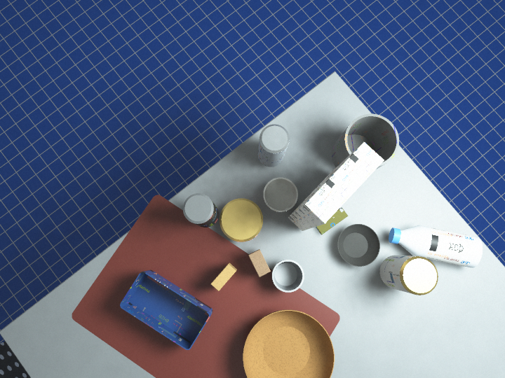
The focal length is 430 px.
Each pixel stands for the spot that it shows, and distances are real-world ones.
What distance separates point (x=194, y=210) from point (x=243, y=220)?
5.1 inches
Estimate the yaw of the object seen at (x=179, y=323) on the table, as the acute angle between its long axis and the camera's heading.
62°
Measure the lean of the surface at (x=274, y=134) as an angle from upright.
90°
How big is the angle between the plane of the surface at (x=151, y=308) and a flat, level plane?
0°
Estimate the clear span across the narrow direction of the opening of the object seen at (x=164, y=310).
2.9 inches
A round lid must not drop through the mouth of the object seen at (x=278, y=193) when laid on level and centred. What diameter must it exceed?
2.4 inches
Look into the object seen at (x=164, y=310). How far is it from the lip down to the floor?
2.3 inches
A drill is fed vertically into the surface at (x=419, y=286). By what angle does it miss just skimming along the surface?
90°
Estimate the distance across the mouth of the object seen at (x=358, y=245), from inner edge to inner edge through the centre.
3.2 inches
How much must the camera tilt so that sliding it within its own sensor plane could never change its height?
8°
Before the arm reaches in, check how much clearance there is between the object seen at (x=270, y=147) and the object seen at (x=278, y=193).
1.1 inches
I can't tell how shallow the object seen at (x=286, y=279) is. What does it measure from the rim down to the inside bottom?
1.9 inches
